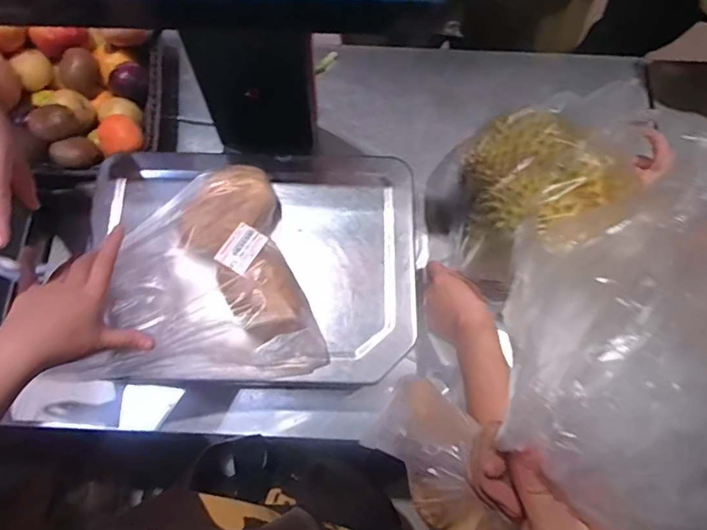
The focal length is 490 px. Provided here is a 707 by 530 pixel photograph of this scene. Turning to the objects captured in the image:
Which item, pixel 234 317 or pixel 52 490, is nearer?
pixel 234 317

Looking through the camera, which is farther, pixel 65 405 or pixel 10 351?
pixel 65 405

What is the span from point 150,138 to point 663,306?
0.65 m

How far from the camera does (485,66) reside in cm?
78.0

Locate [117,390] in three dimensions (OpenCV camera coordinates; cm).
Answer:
(-31.0, 16.4, 63.4)

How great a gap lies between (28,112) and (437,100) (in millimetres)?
590

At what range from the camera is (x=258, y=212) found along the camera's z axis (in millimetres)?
523

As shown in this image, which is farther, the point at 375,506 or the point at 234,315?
the point at 375,506

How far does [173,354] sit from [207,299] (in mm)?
63

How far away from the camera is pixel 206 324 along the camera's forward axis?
0.47m

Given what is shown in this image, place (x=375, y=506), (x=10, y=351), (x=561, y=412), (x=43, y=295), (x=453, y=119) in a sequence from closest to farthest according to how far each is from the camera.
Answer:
(x=561, y=412), (x=10, y=351), (x=43, y=295), (x=375, y=506), (x=453, y=119)

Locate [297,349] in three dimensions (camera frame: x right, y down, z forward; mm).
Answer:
(-55, 83, 485)

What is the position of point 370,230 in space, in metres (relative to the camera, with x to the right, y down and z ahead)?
(0.019, -0.040, 0.574)

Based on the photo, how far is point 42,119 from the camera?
2.073 ft

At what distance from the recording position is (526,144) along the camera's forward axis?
0.60 meters

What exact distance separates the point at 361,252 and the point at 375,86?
1.136 feet

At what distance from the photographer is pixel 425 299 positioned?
64.9 centimetres

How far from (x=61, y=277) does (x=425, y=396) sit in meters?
0.37

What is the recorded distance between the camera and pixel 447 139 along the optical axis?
2.460 ft

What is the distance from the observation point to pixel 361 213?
0.58m

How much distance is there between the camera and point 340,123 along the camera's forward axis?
0.75 meters

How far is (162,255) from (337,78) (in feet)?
1.45

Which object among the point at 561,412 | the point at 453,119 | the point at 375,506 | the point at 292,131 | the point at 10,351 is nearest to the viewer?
the point at 561,412
